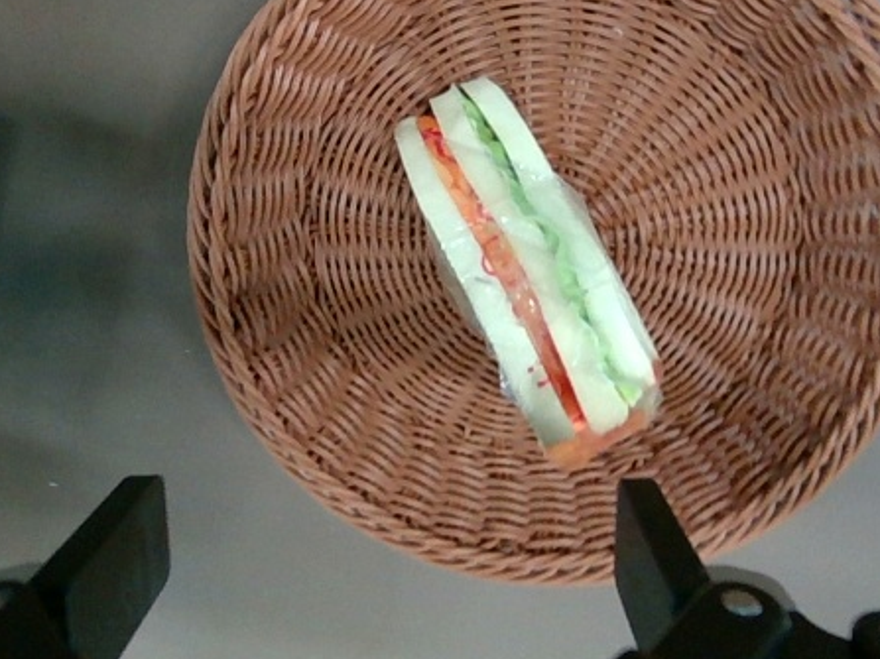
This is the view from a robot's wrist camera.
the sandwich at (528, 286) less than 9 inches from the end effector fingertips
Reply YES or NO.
YES

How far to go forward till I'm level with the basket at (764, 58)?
16.0 centimetres

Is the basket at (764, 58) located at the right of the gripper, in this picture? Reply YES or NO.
YES

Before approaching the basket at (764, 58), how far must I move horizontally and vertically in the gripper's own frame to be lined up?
13.8 centimetres to the right, 10.2 centimetres up

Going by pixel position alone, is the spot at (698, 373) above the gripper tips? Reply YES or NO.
YES

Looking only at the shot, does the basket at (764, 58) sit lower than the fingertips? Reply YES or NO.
NO

